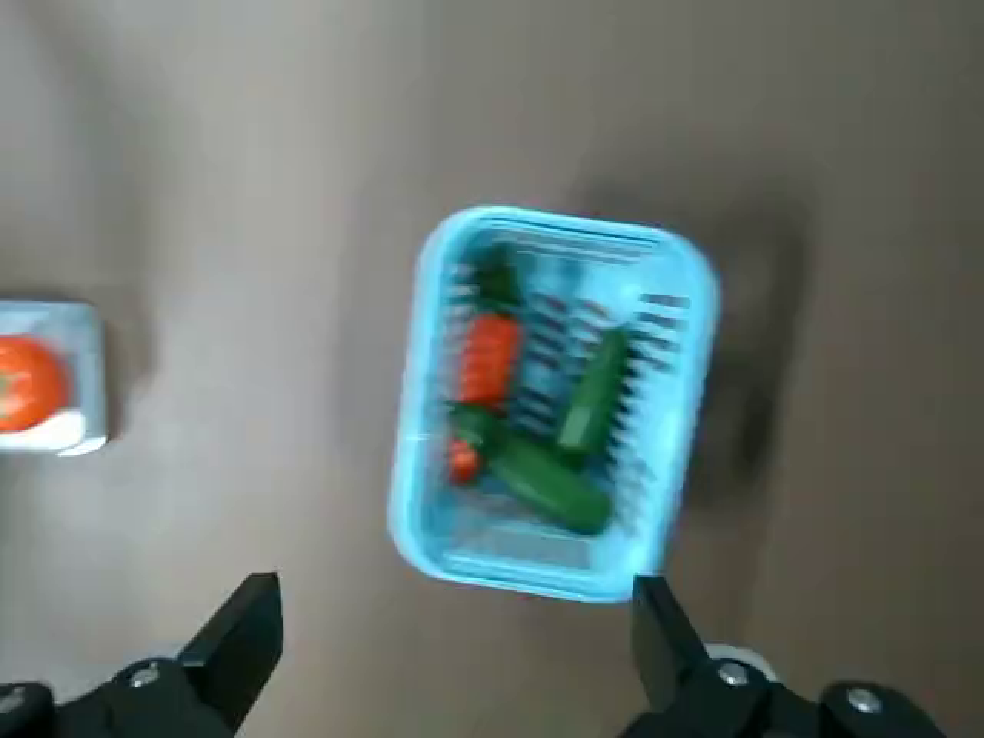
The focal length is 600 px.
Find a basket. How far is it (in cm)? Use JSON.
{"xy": [592, 275], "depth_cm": 55.6}
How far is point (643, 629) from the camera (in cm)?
13.3
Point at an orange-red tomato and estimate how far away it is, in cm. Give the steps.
Location: (33, 372)
Edge pixels: (34, 339), (34, 425)
Apparent size = 425 - 339 = 86 px
Actual size ≈ 7.8 cm
Distance from the camera = focal length * actual size / apparent size = 600 * 7.8 / 86 = 54.4 cm
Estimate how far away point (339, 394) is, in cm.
58.6
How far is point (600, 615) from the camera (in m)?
0.610
